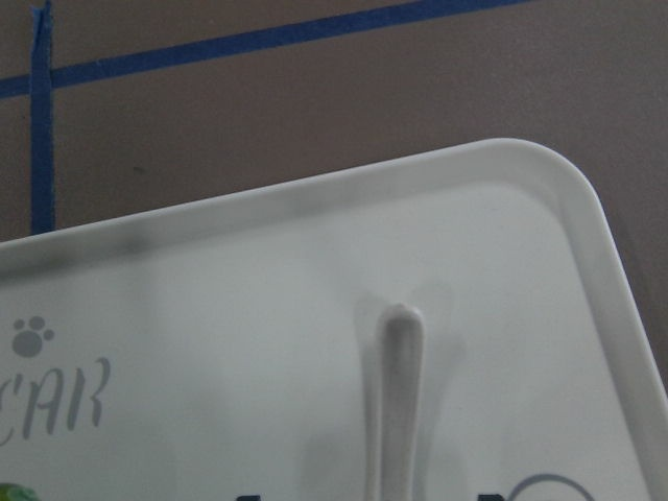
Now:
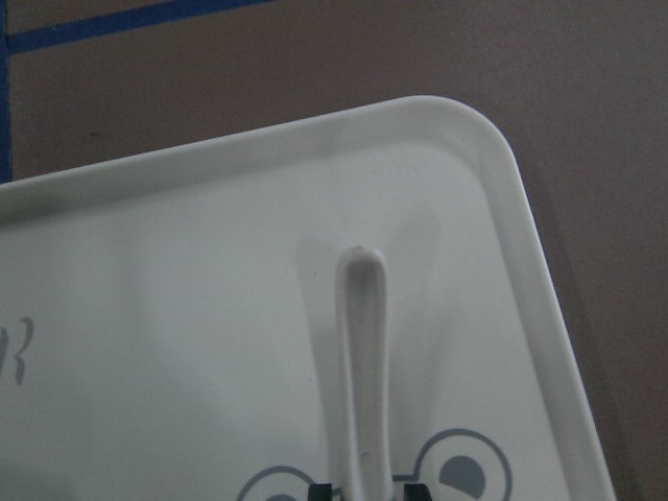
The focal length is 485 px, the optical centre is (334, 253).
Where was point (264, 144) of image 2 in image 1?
[309, 184]
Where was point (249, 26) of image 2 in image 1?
[293, 64]
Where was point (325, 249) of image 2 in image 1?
[369, 291]
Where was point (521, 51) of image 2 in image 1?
[564, 94]
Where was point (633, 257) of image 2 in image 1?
out of view
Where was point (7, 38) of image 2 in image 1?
[51, 71]
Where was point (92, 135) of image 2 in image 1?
[135, 170]
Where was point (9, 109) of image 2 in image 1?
[53, 142]
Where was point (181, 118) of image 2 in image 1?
[224, 155]
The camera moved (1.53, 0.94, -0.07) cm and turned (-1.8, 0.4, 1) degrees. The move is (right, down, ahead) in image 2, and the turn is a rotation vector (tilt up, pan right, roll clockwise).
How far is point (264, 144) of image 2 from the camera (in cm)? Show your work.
Same point in image 1: (309, 184)
Lens distortion: small
Corrected for the turn = (309, 184) rotated by (1.8, -0.4, -1) degrees = (304, 169)
Disparity in x = 304 − 264 = 40 px
Pixels from centre = 304 − 334 = -30 px
Depth = (focal length × move right − pixels from centre × move ahead) / disparity = (485 × 1.53 − (-30) × (-0.07)) / 40 = (742.05 − 2.1) / 40 = 739.95 / 40 = 18.5 cm
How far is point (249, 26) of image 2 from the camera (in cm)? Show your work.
Same point in image 1: (293, 64)
Lens distortion: small
Corrected for the turn = (293, 64) rotated by (1.8, -0.4, -1) degrees = (286, 47)
Disparity in x = 286 − 249 = 37 px
Pixels from centre = 286 − 334 = -48 px
Depth = (focal length × move right − pixels from centre × move ahead) / disparity = (485 × 1.53 − (-48) × (-0.07)) / 37 = (742.05 − 3.36) / 37 = 738.69 / 37 = 20.0 cm
